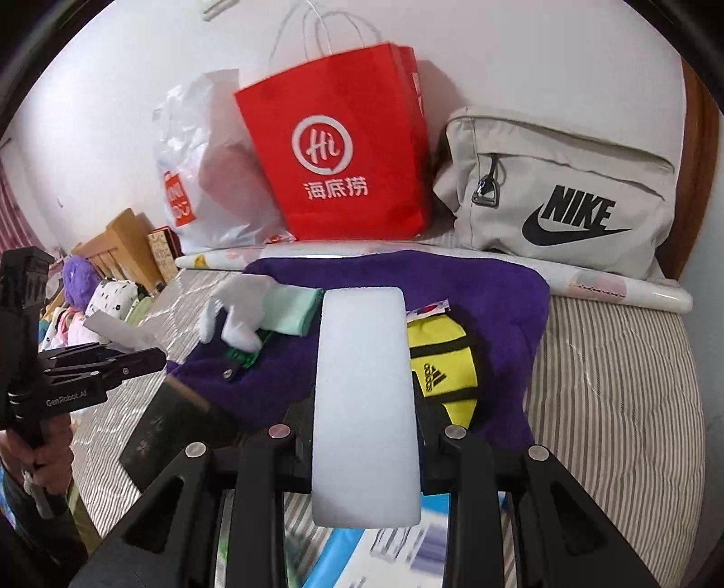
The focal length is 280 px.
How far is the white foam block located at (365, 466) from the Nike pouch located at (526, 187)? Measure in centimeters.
about 30.6 cm

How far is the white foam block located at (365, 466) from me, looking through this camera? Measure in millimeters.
about 68 mm

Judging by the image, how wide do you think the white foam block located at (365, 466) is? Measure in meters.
about 0.030 m

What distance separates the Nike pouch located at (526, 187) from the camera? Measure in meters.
about 0.248 m

